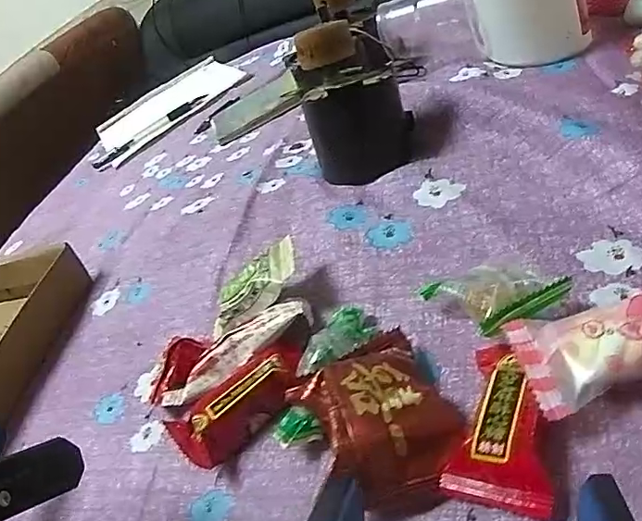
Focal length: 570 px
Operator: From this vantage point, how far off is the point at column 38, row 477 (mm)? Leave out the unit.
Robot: 166
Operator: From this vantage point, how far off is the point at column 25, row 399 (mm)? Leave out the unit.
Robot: 325
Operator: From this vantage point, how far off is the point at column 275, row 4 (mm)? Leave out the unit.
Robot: 1447
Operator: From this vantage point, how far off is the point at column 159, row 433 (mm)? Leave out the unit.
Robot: 244
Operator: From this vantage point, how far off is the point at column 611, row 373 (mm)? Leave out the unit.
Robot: 150
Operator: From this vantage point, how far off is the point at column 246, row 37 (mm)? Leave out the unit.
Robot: 1528
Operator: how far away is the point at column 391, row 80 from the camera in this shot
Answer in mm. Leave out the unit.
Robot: 310
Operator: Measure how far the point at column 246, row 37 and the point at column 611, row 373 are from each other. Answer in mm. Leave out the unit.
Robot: 1562
